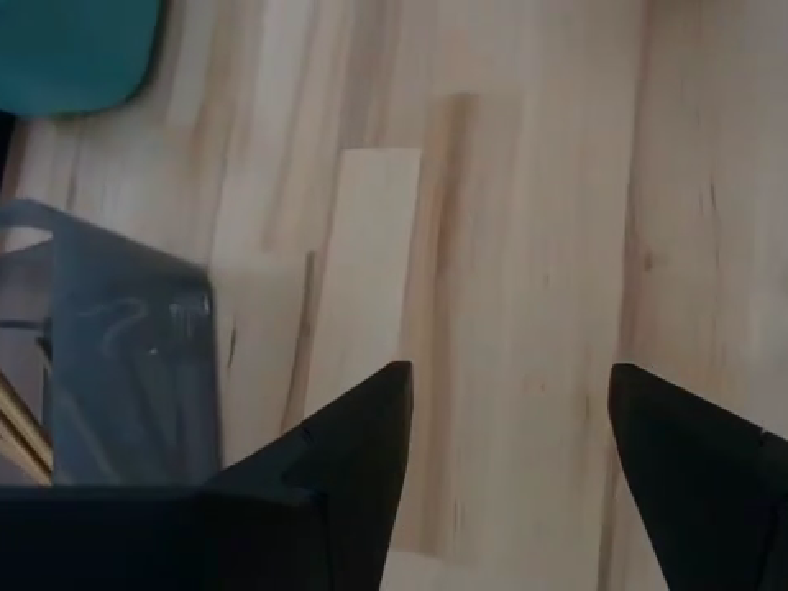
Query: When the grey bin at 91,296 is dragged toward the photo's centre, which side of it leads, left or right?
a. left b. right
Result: b. right
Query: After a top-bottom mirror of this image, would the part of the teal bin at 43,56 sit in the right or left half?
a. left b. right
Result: a. left
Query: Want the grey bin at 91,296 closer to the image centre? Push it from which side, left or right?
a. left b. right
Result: a. left
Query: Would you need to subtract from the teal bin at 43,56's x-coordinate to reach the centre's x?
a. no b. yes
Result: a. no
